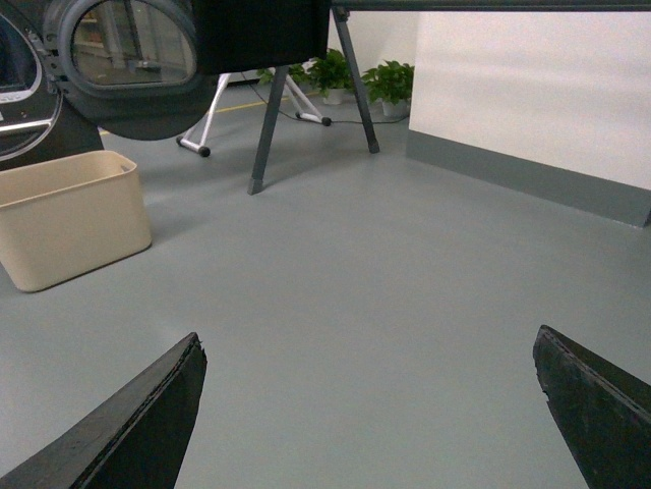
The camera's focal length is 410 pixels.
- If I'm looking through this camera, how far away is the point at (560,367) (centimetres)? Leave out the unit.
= 8.8
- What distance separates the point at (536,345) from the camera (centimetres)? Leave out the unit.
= 9.9
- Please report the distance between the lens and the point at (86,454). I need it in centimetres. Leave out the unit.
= 6.3
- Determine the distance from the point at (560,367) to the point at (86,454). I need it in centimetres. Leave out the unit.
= 9.3
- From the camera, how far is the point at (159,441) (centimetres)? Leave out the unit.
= 7.8
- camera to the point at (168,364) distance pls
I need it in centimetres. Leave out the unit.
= 8.5
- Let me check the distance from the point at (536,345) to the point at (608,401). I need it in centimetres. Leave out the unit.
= 2.4
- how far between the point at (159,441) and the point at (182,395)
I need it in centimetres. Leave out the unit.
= 1.1
